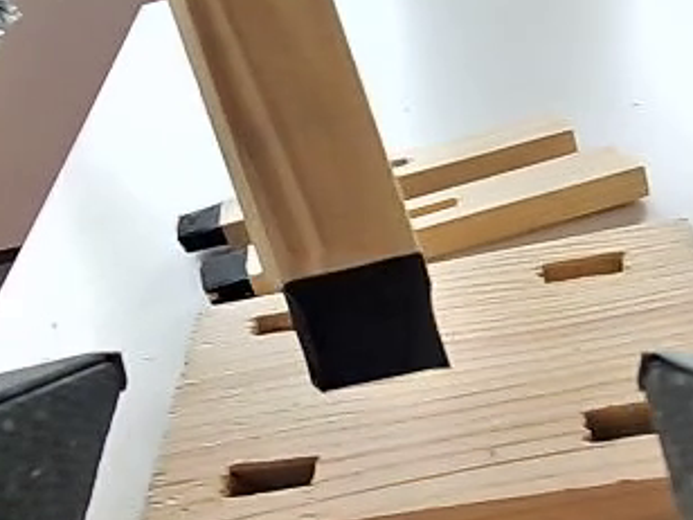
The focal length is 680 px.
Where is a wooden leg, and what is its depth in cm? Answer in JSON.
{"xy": [250, 1], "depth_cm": 15.1}
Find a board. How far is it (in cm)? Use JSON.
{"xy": [516, 442], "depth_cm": 24.2}
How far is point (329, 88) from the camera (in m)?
0.155
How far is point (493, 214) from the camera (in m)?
0.350
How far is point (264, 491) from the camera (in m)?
0.261
